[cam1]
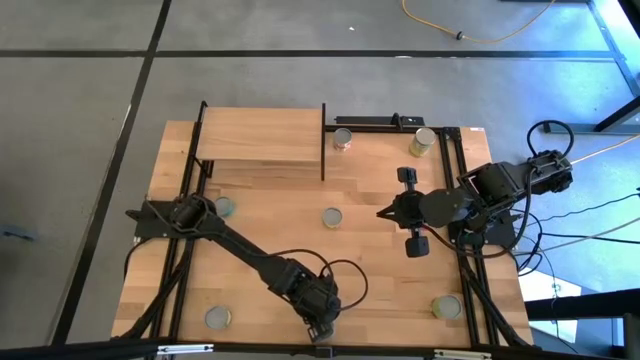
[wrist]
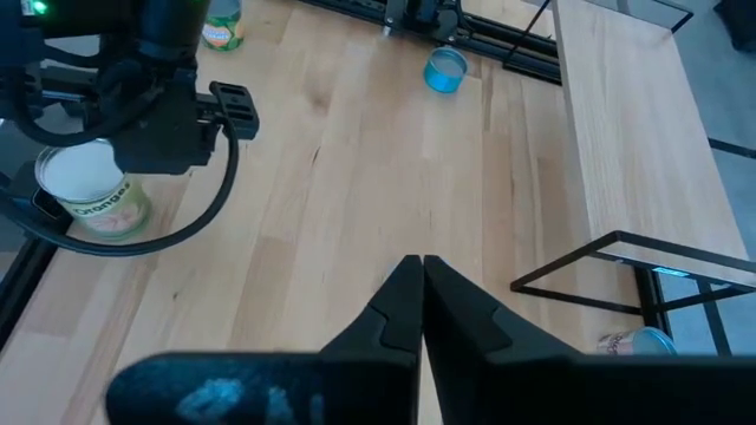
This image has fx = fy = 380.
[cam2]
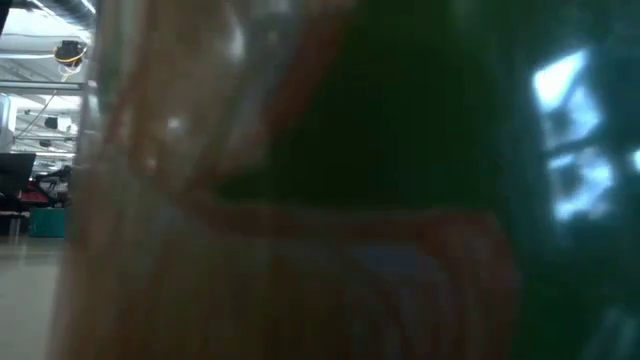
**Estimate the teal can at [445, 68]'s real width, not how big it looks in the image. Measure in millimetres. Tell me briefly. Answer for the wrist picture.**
61 mm, roughly.

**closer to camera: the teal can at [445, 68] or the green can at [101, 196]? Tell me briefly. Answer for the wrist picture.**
Pretty sure it's the green can.

